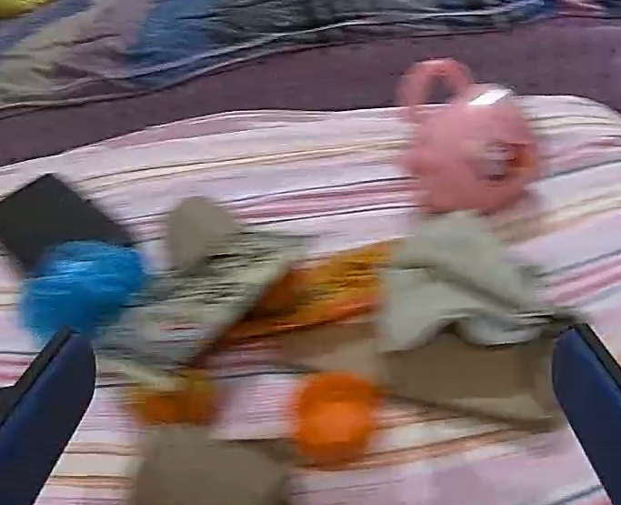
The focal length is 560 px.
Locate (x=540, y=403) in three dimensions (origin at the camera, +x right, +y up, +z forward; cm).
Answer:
(9.9, -6.8, 22.6)

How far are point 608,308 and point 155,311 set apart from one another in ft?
0.77

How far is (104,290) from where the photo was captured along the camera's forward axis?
28.7cm

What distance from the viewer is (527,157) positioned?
326 millimetres

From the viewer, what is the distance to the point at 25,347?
0.31 m

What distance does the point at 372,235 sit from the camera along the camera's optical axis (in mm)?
355

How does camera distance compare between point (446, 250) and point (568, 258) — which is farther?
point (568, 258)

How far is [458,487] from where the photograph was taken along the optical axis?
207 mm

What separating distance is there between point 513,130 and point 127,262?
24.1cm

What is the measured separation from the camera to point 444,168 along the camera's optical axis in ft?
1.08

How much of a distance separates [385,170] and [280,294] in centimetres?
15.8

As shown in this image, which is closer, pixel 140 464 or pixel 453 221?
pixel 140 464

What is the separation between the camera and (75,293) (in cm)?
28.1

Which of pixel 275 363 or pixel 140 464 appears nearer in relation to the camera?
pixel 140 464

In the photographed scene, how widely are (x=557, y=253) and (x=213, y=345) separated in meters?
0.20

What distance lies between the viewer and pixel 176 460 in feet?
0.64

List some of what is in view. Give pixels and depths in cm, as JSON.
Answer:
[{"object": "pink bag", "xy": [466, 153], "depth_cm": 32.3}]

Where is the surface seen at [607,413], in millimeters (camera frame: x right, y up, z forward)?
(51, -29, 85)
